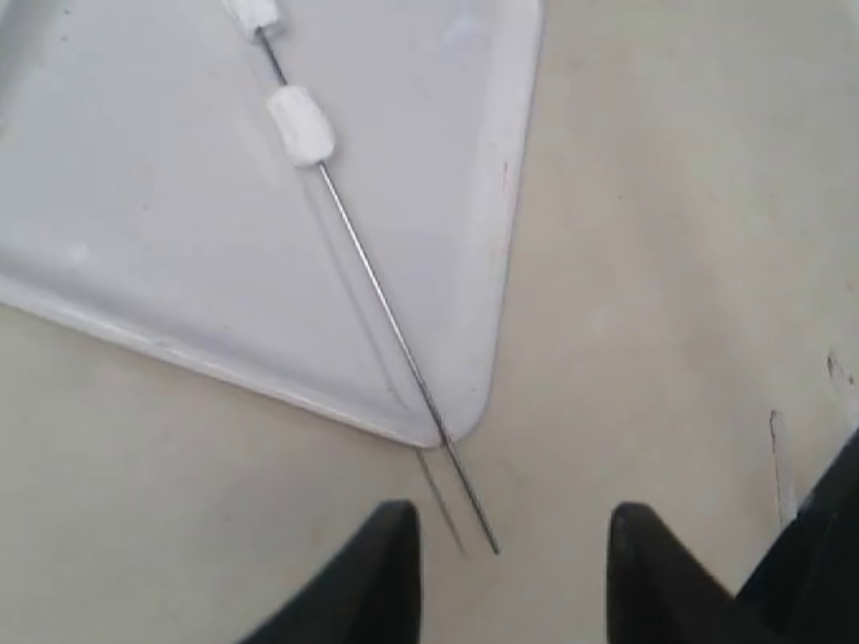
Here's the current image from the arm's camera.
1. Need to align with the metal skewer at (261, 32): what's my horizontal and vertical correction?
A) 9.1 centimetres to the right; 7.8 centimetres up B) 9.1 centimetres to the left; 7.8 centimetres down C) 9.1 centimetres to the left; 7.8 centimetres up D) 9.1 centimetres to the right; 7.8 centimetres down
C
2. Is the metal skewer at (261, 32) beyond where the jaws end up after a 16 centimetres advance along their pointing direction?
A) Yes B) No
A
